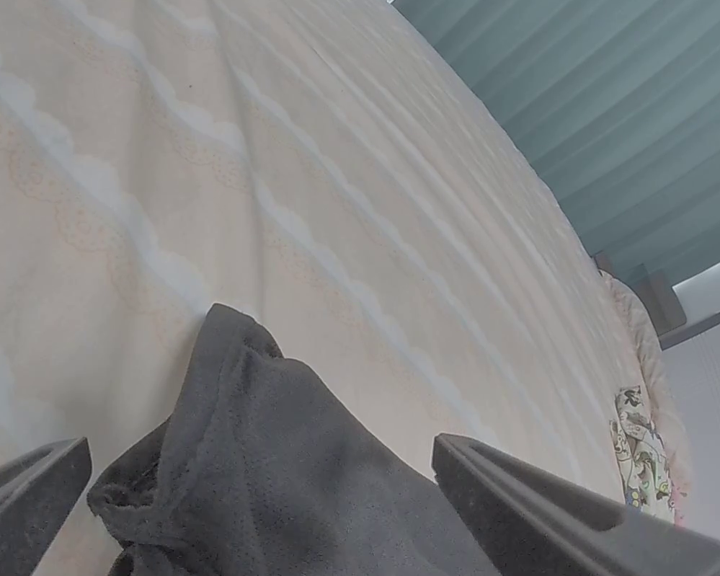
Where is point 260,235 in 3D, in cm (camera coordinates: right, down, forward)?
(-4.7, -2.5, 17.2)

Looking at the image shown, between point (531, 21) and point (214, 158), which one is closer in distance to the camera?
point (214, 158)

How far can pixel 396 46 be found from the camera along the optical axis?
0.627 m

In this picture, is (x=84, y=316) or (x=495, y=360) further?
(x=495, y=360)

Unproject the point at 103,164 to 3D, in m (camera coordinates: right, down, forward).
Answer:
(-0.103, -0.051, 0.123)

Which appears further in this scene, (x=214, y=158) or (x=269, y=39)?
(x=269, y=39)

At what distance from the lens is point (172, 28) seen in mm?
190

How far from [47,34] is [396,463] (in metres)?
0.275

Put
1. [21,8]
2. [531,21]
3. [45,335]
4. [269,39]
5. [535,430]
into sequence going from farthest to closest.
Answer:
1. [531,21]
2. [535,430]
3. [269,39]
4. [21,8]
5. [45,335]

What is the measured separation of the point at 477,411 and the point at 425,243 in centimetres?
13.1

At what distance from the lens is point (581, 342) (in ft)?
1.985

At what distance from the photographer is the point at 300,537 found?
107mm

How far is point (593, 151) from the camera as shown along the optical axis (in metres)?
1.387

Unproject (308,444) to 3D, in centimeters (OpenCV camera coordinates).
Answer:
(-1.6, 5.4, 12.4)

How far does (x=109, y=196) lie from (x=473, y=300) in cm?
28.7

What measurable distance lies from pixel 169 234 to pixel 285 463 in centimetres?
9.8

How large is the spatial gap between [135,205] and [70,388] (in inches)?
3.02

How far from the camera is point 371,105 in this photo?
1.192ft

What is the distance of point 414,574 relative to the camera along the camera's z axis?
0.142 meters

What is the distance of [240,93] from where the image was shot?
0.209 m

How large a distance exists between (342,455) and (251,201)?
0.401 ft

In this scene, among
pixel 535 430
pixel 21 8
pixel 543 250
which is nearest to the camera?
pixel 21 8

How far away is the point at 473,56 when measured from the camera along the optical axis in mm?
1265
